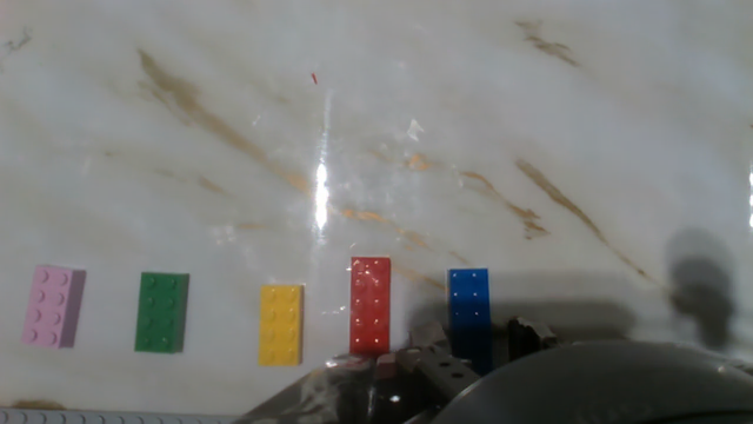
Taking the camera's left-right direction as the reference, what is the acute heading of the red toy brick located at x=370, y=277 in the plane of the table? ~90°
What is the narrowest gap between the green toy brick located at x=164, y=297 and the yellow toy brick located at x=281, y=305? ~0.030 m
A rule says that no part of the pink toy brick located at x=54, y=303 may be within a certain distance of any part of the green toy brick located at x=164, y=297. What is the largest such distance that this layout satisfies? ~0.025 m
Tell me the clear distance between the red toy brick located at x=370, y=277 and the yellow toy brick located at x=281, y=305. ~0.020 m
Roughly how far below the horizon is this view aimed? ~85°
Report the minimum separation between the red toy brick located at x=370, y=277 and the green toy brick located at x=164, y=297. ~0.066 m
